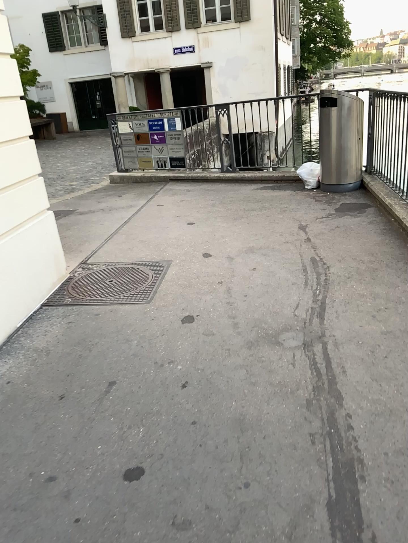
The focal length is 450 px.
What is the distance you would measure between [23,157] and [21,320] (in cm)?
114

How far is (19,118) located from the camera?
315 cm

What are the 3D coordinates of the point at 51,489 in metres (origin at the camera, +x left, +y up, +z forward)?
(0.59, -0.84, 1.73)

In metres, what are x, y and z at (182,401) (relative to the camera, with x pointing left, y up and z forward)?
(0.10, -0.62, 2.14)

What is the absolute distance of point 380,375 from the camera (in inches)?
85.4

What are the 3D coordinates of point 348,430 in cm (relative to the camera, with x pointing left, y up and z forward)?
(-59, -66, 186)

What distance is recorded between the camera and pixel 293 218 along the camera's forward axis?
4.70m

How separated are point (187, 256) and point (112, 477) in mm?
2380

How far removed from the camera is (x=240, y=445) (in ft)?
6.07

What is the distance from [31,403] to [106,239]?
2.56 m

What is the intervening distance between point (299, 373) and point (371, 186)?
332cm

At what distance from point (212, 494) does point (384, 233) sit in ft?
10.0

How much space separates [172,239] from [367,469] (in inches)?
121

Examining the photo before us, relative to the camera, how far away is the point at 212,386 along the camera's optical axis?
2.23 metres

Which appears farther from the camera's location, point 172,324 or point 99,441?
point 172,324

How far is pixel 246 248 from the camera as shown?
13.1 ft

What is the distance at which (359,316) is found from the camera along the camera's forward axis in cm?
269

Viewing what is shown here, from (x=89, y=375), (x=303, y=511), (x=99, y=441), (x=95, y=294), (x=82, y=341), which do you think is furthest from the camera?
(x=95, y=294)

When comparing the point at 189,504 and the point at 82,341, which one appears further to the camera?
the point at 82,341

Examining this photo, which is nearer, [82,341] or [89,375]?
[89,375]

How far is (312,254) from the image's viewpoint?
3.68 metres

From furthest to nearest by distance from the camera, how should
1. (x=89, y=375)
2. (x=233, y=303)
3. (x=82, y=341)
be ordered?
(x=233, y=303) > (x=82, y=341) > (x=89, y=375)

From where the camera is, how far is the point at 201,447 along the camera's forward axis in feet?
6.10
